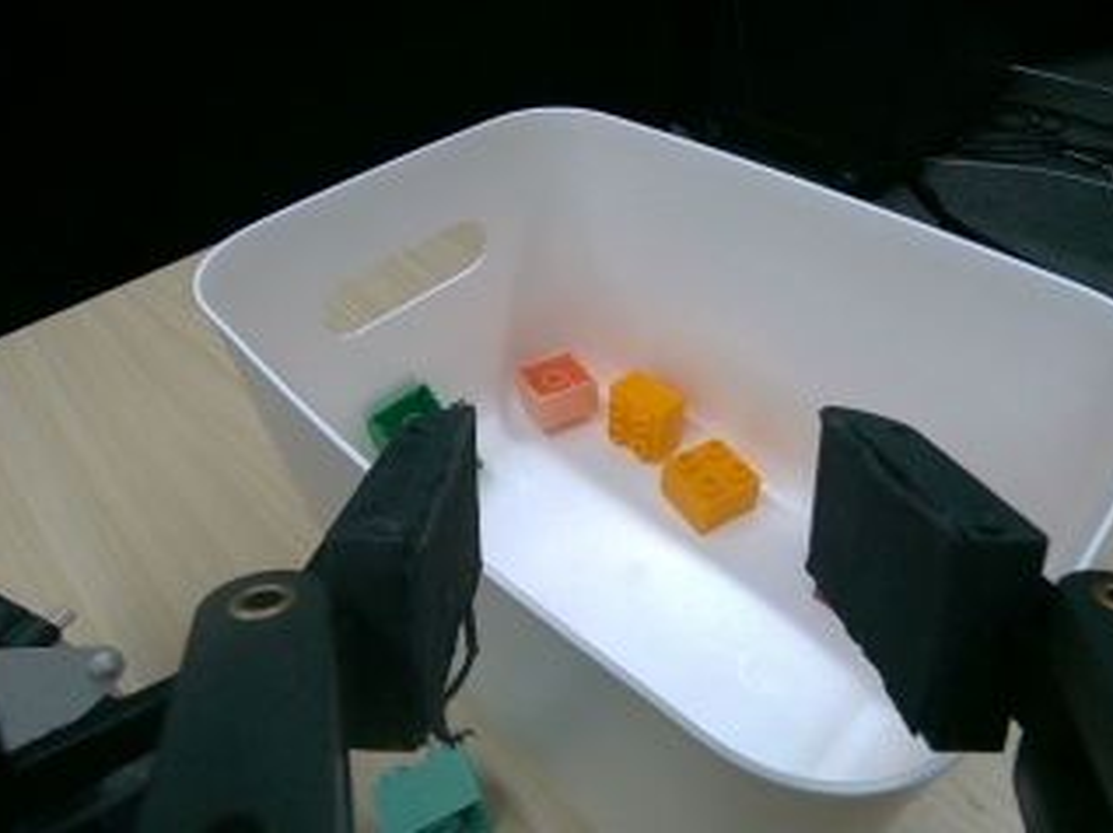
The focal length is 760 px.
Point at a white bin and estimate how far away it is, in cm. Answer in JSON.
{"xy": [915, 344], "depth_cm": 26.8}
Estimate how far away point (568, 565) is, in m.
0.33
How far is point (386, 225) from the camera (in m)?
0.30
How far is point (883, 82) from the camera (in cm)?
156.9
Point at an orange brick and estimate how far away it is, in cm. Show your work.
Position in the image: (712, 481)
Opposite edges: (680, 454), (739, 514)
Span in the image = sqrt((739 - 680)^2 + (514 - 454)^2) = 84 px
Actual span: about 3.7 cm
Depth = focal length * actual span / span in the image = 760 * 3.7 / 84 = 33.5 cm
